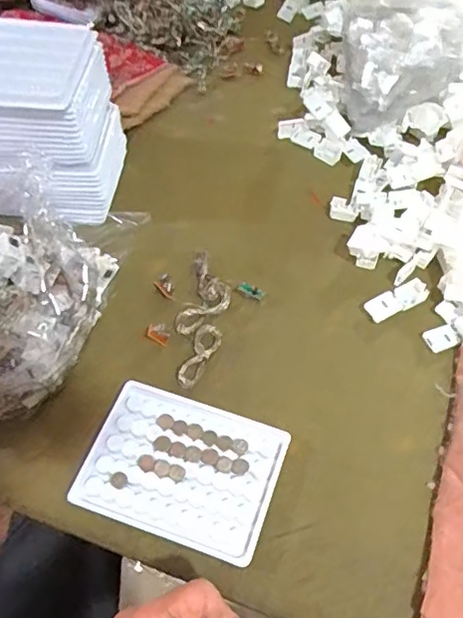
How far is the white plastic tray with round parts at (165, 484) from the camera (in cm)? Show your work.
Edge pixels: (96, 435), (271, 501)
Actual size ≈ 13.0 cm
Size in pixels = √((271 - 96)² + (501 - 435)²) = 187 px
Focal length ≈ 570 px
Depth = focal length × actual size / size in pixels = 570 × 13.0 / 187 = 39.6 cm
